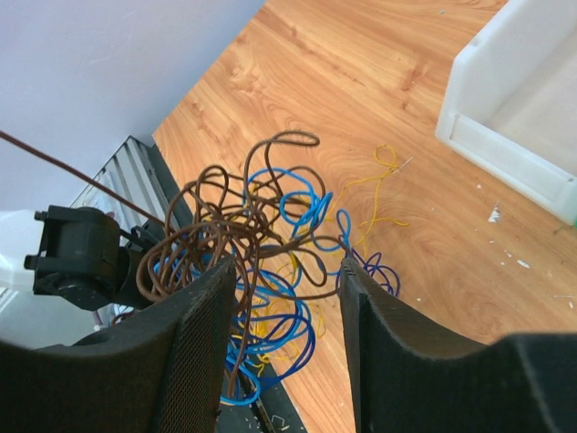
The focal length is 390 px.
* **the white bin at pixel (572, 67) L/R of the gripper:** right
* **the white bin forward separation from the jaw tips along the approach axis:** 21 cm
